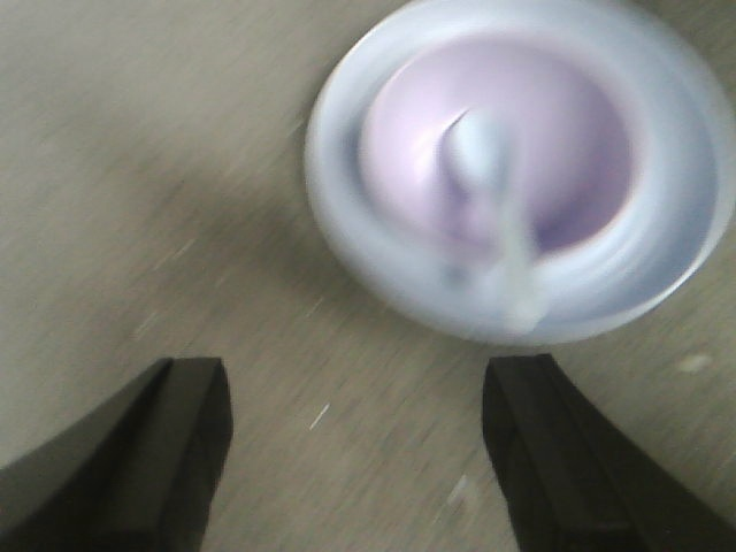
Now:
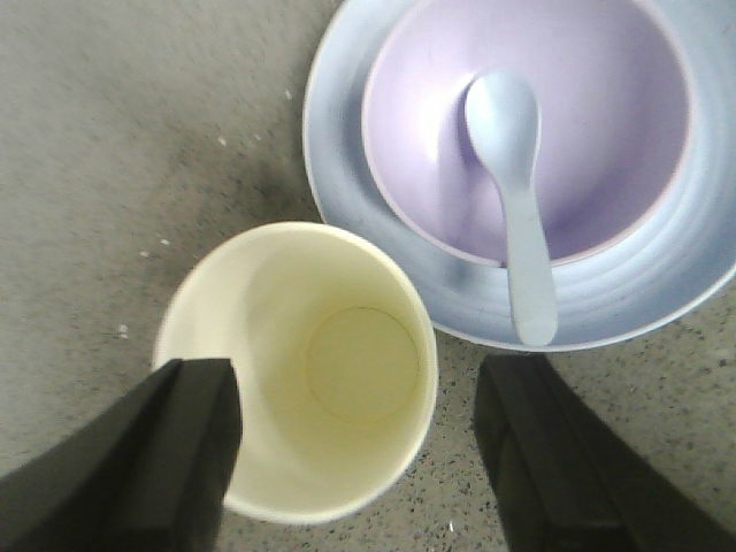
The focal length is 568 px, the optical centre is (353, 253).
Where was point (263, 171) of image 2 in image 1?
[270, 196]
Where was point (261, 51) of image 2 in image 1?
[270, 90]
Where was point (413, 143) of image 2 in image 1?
[408, 171]
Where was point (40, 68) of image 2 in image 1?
[62, 100]
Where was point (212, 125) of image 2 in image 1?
[223, 154]
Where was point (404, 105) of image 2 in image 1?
[400, 138]
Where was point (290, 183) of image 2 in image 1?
[295, 206]
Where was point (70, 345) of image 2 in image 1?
[81, 355]
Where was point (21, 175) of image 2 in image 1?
[39, 196]
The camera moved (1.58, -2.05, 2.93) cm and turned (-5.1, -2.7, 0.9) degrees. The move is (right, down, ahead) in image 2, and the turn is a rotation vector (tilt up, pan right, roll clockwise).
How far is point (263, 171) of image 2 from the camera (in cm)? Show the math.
Match in image 1: (270, 196)
Lens distortion: small
With the camera's turn undone = (270, 196) rotated by (5.1, 2.7, -0.9) degrees = (295, 146)
Shift in x = 295 − 263 = 32 px
Pixels from centre = 295 − 353 = -58 px
Depth = (focal length × move right − pixels from centre × move ahead) / shift = (568 × 1.58 − (-58) × 2.93) / 32 = (897.44 − (-169.94)) / 32 = 1067.38 / 32 = 33.4 cm
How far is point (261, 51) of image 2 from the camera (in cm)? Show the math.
Match in image 1: (270, 90)
Lens distortion: small
With the camera's turn undone = (270, 90) rotated by (5.1, 2.7, -0.9) degrees = (292, 36)
Shift in x = 292 − 261 = 31 px
Pixels from centre = 292 − 353 = -61 px
Depth = (focal length × move right − pixels from centre × move ahead) / shift = (568 × 1.58 − (-61) × 2.93) / 31 = (897.44 − (-178.73)) / 31 = 1076.17 / 31 = 34.7 cm
